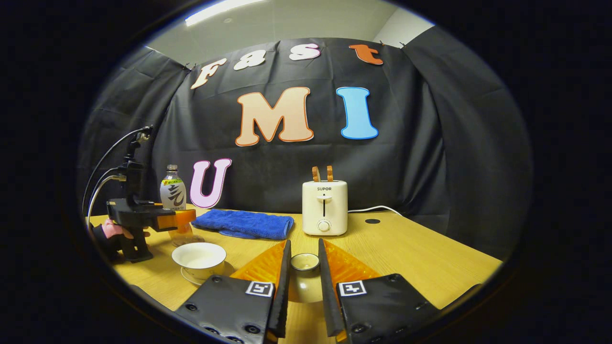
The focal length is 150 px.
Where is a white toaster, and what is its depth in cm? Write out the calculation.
Location: (323, 194)
Edges: (302, 207), (347, 207)
Size in the image = 347 − 302 = 45 px
Actual size ≈ 13.1 cm
Distance = focal length × actual size / size in the image = 150 × 13.1 / 45 = 43.7 cm
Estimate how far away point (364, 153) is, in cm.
64.6
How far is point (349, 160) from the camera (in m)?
0.668
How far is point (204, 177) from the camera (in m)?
0.786
